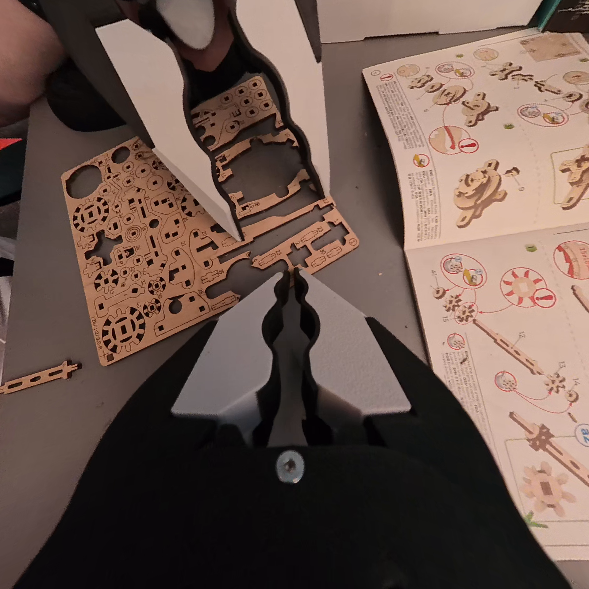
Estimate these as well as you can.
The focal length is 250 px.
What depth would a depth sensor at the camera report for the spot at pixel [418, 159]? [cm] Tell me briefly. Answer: Around 14.3 centimetres.
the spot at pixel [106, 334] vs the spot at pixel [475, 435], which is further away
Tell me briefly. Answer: My answer is the spot at pixel [106, 334].
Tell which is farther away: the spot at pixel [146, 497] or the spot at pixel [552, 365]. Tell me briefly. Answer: I think the spot at pixel [552, 365].
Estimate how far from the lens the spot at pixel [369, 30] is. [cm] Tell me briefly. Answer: Approximately 18.5 centimetres.
